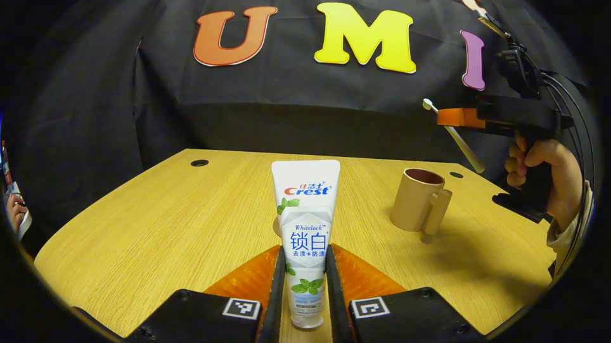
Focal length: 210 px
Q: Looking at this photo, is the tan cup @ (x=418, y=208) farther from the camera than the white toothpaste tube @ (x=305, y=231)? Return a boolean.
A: true
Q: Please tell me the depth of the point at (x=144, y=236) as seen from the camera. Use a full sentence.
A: The distance from the camera to the point at (x=144, y=236) is 22.2 cm.
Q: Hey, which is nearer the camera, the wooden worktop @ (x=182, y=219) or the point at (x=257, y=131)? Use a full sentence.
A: Of the wooden worktop @ (x=182, y=219) and the point at (x=257, y=131), the shallower in depth is the wooden worktop @ (x=182, y=219).
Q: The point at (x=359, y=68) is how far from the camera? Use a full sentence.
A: The camera sees the point at (x=359, y=68) at a depth of 54.5 cm.
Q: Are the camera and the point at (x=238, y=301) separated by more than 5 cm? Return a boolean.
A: true
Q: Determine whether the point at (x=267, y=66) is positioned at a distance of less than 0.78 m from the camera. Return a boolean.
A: true
